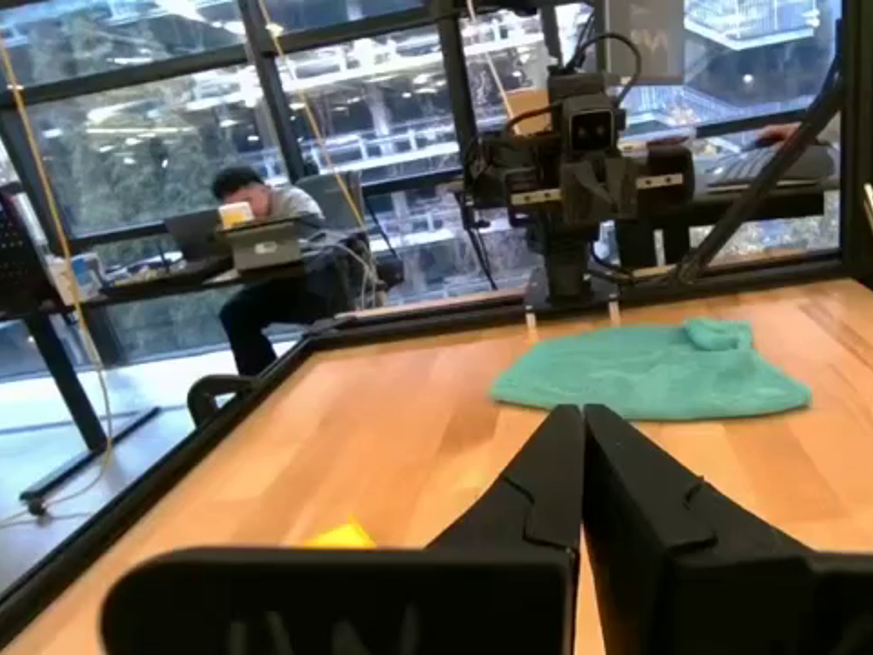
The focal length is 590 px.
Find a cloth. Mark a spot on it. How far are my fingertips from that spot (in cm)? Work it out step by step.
Where the fingertips would meet: at (581, 435), depth ≈ 11.0 cm
Cloth: at (664, 373), depth ≈ 53.2 cm
Forward = object depth - fingertip depth = 53.2 - 11.0 = 42.2 cm
Right of the fingertips ≈ 11.4 cm
Down from the fingertips ≈ 1.8 cm
Total distance = sqrt(forward^2 + right^2 + down^2) = sqrt(42.2^2 + 11.4^2 + 1.8^2) = 43.7 cm
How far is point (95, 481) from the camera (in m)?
2.420
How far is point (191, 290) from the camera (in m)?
2.000
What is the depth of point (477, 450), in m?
0.496
